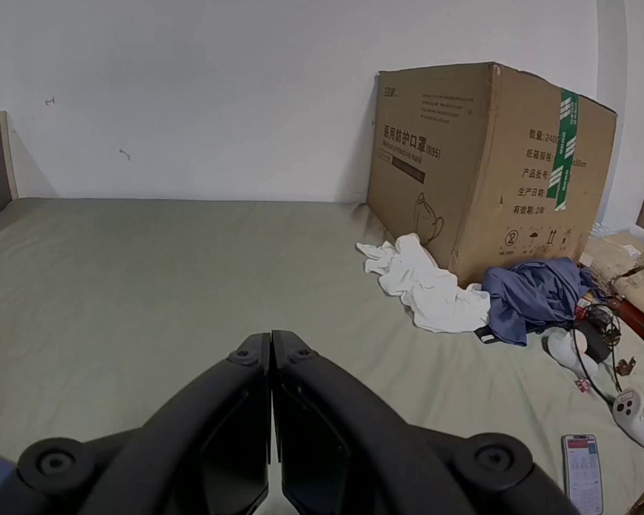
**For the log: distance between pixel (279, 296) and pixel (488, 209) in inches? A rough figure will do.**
Around 18 in.

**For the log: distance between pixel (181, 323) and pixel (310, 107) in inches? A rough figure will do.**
Around 32 in.

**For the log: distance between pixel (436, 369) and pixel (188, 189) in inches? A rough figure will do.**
Around 39 in.

